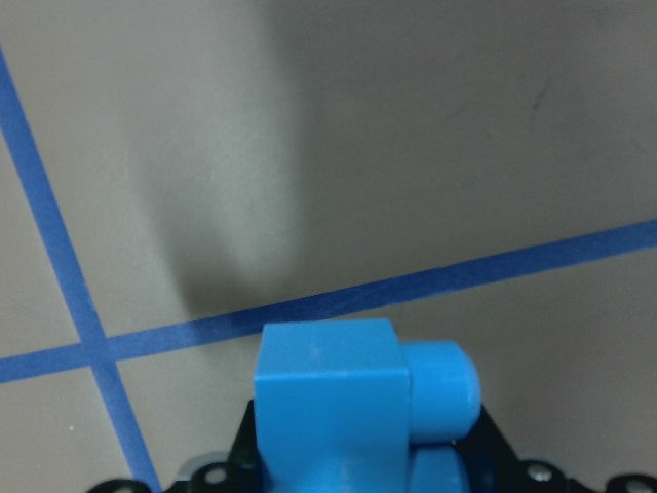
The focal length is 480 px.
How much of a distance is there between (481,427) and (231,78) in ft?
0.411

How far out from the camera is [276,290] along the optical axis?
17.1 cm

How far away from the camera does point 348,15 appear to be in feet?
0.482

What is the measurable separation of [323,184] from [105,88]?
77 mm

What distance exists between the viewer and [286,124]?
0.156 m

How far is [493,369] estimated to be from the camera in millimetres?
177

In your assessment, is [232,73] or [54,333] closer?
[232,73]

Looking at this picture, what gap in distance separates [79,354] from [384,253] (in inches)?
4.71

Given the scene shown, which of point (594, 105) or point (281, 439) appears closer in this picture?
point (281, 439)

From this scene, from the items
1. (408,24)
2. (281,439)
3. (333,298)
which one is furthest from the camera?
(333,298)

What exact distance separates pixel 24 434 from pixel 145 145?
0.127 metres

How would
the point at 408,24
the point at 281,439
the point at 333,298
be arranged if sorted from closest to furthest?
1. the point at 281,439
2. the point at 408,24
3. the point at 333,298

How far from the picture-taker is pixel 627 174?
0.519 feet

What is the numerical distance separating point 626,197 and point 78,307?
0.643ft

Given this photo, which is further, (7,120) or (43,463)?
(43,463)

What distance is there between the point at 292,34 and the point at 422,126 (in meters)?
0.050

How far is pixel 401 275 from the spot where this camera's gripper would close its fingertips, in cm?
5.0

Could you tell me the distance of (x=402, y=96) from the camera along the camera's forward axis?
15.3 centimetres

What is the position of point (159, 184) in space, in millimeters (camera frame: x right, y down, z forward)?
(-58, -22, 161)

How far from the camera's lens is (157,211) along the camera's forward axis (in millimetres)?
164

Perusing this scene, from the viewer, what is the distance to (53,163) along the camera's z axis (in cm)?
16.0

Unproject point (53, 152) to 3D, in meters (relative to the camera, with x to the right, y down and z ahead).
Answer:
(-0.093, -0.032, 0.159)

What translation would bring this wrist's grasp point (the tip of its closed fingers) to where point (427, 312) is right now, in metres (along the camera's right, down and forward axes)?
(0.022, -0.034, 0.012)

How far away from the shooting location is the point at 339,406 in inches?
4.17

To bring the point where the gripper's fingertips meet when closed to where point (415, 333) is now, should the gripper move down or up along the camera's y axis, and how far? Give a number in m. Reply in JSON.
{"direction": "up", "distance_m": 0.026}

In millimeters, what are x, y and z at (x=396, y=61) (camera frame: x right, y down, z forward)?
(21, -59, 150)

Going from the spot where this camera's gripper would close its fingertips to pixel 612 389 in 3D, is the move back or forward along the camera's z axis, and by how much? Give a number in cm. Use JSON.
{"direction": "forward", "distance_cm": 1.9}
